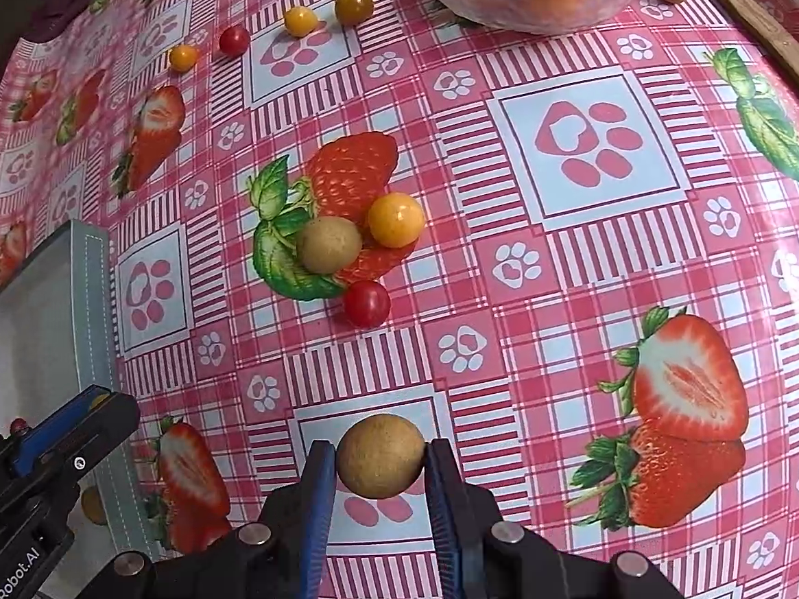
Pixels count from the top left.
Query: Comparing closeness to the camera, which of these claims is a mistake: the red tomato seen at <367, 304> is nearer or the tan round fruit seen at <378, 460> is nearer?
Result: The red tomato is nearer.
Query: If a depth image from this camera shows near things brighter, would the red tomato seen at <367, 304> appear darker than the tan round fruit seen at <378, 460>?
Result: Yes.
